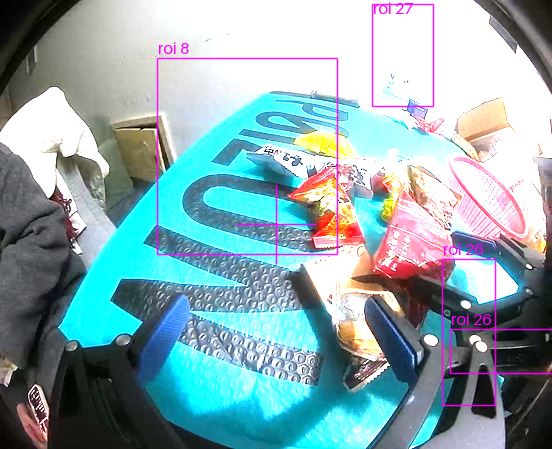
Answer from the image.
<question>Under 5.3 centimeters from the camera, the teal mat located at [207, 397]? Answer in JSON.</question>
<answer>{"result": false}</answer>
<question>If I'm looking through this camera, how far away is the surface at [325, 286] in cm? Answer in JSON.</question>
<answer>{"result_cm": 13.8}</answer>
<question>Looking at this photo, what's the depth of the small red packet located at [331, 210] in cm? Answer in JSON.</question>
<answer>{"result_cm": 17.7}</answer>
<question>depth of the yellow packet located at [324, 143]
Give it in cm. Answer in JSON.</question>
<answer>{"result_cm": 24.5}</answer>
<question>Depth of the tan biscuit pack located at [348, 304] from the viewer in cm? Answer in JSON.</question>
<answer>{"result_cm": 13.0}</answer>
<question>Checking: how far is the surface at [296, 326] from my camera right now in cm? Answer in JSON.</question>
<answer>{"result_cm": 14.1}</answer>
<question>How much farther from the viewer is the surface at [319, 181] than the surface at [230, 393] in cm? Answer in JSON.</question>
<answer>{"result_cm": 8.7}</answer>
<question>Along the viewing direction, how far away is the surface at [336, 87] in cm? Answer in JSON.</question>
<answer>{"result_cm": 49.0}</answer>
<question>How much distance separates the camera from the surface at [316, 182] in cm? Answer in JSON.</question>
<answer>{"result_cm": 19.3}</answer>
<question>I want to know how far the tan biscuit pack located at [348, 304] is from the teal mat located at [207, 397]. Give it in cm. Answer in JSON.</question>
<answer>{"result_cm": 11.5}</answer>
